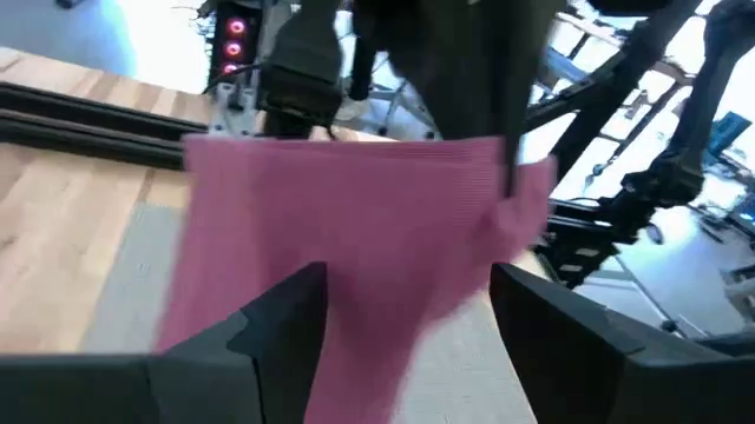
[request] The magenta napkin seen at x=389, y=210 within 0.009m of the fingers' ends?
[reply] no
